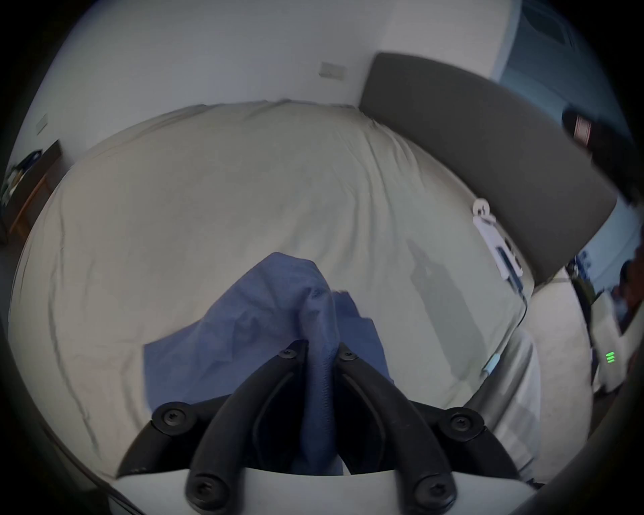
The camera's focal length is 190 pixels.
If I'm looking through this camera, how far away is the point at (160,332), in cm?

Approximately 18.4 cm.

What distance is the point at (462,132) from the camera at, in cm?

Approximately 57.5 cm.

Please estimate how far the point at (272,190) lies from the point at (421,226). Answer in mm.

Approximately 348 mm.

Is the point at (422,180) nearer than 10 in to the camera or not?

No.

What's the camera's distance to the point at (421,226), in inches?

Approximately 16.1 in.

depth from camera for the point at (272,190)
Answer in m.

Approximately 0.380 m.

